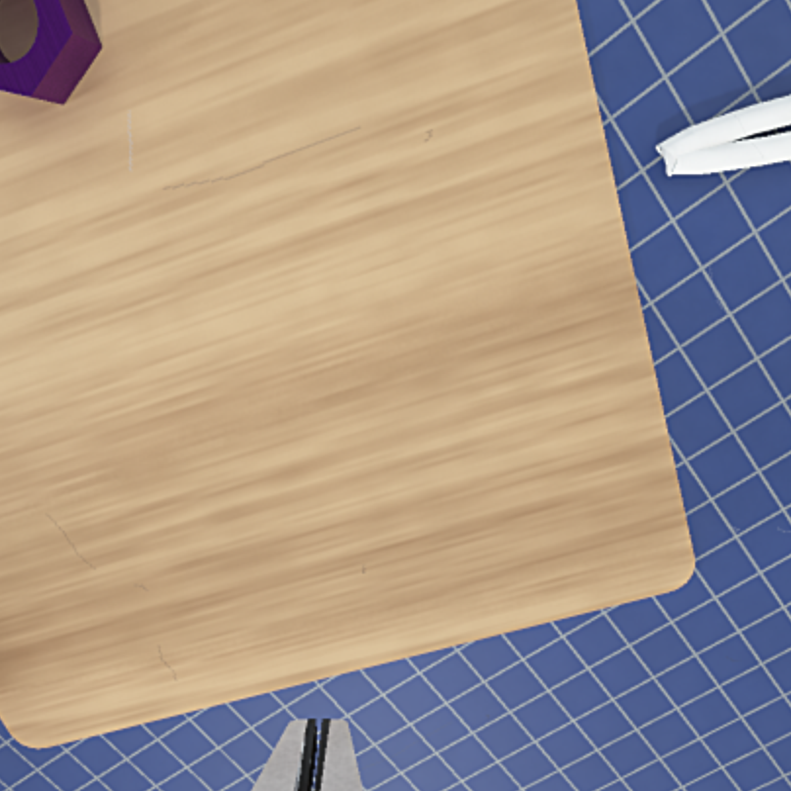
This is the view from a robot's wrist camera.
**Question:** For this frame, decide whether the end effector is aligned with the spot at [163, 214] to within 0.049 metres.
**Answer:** no

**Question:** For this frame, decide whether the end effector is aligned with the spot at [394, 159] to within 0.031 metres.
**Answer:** no

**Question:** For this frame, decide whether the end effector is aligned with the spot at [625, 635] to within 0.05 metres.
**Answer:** no

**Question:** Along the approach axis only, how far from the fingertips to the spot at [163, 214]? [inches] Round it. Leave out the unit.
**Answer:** 5

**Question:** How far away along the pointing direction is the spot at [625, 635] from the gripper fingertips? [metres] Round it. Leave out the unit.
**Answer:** 0.12

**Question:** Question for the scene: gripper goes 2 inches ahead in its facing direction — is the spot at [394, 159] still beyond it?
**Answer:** yes

